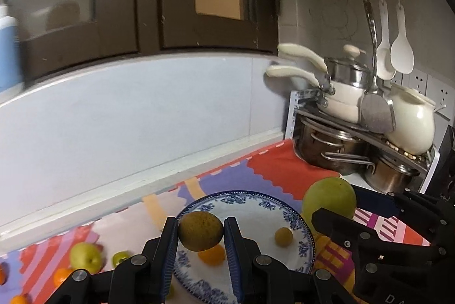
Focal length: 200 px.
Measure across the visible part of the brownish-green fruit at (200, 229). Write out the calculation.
Physical size ≈ 2.4 cm
Opposite edges: (200, 211), (200, 251)
Apparent size = 251 - 211 = 40 px
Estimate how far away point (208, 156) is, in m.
0.41
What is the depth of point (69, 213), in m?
0.28
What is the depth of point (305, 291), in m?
0.06
